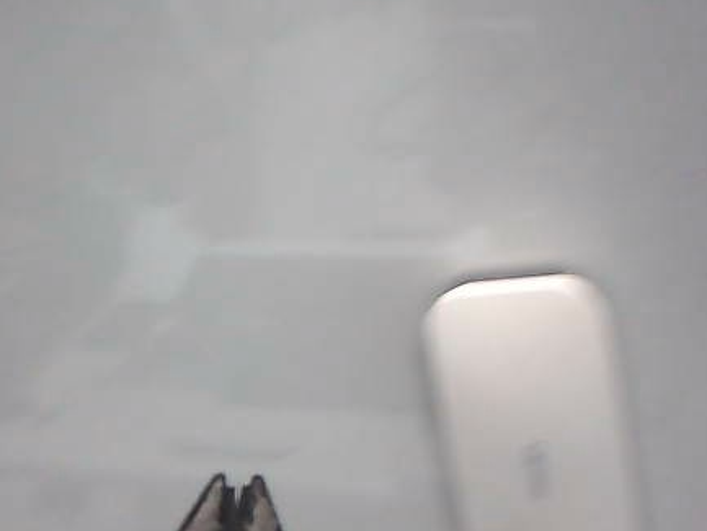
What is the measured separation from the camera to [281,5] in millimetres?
281

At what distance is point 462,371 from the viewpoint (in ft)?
0.935

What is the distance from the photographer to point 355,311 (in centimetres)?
30.3

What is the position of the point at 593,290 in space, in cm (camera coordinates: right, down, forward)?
(9.0, 0.9, 28.8)

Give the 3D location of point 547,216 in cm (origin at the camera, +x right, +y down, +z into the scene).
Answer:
(7.3, -1.9, 28.4)

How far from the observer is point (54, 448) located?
0.335 metres

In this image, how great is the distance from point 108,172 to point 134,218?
0.022m

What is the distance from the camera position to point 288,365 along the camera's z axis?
0.311 m

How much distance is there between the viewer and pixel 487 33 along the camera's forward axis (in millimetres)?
273

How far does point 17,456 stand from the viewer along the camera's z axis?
338 millimetres

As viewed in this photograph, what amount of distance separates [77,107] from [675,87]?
23.2cm

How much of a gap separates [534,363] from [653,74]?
11.2 cm

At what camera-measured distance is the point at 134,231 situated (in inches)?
12.20

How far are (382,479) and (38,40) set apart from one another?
23.3 cm

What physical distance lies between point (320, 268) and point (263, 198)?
1.45 inches

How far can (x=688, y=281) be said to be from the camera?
0.927 feet

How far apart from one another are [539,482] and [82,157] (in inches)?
8.78

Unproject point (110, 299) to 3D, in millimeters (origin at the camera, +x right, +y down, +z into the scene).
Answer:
(-105, 15, 318)
